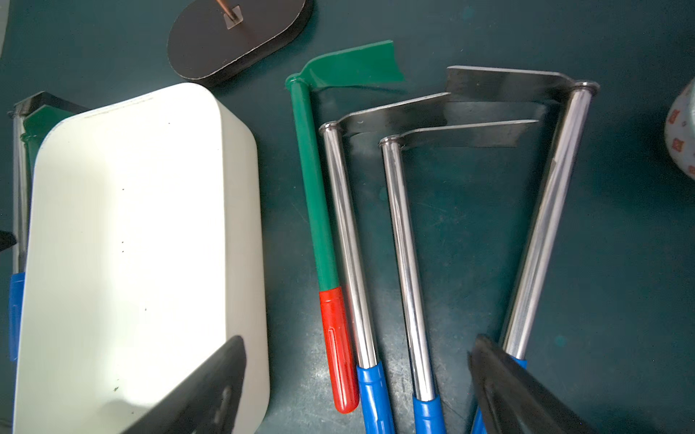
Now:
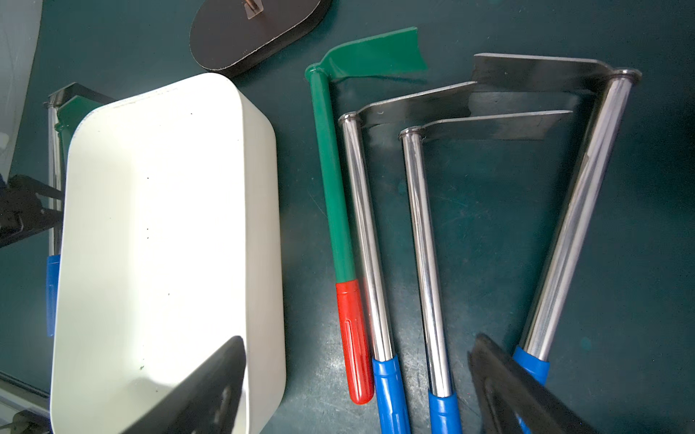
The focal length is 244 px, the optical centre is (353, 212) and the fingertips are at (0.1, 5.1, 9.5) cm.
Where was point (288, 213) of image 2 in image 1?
[270, 221]
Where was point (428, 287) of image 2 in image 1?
[409, 292]
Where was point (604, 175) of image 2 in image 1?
[570, 179]
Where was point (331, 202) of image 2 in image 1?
[313, 210]
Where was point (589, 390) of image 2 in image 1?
[564, 385]
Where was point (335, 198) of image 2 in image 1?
[317, 206]
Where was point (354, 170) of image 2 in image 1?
[335, 178]
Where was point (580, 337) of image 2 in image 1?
[554, 335]
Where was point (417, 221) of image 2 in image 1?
[398, 227]
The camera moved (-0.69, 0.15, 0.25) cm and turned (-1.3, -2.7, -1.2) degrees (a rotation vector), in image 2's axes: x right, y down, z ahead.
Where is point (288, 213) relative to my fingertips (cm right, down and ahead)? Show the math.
Same point in image 1: (270, 221)
Lens distortion: small
Corrected for the turn = (270, 221) rotated by (1.3, 2.7, 1.2) degrees = (283, 214)
Disparity in x = 283 - 288 = -5 px, too small to triangulate
Depth by eye ~ 30.4 cm
Right of the camera = (x - centre x) * depth / focal length = (288 - 353) * 30.4 / 244 = -8.1 cm
Down from the camera = (y - centre y) * depth / focal length = (213 - 212) * 30.4 / 244 = 0.1 cm
Offset = (right, down, depth) - fingertips = (-8.1, 0.1, 30.4) - (0.1, 5.1, 9.5) = (-8.2, -5.0, 20.9) cm
If I closed now, would that point be between the fingertips? no
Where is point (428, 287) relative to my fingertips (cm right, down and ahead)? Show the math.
Same point in image 1: (409, 292)
Lens distortion: small
Corrected for the turn = (409, 292) rotated by (1.3, 2.7, 1.2) degrees = (419, 288)
Disparity in x = 419 - 428 = -9 px, too small to triangulate
Depth by eye ~ 23.5 cm
Right of the camera ~ 7.1 cm
Down from the camera ~ 6.8 cm
Offset = (right, down, depth) - fingertips = (7.1, 6.8, 23.5) - (0.1, 5.1, 9.5) = (7.0, 1.7, 14.0) cm
If I closed now, would that point be between the fingertips? no
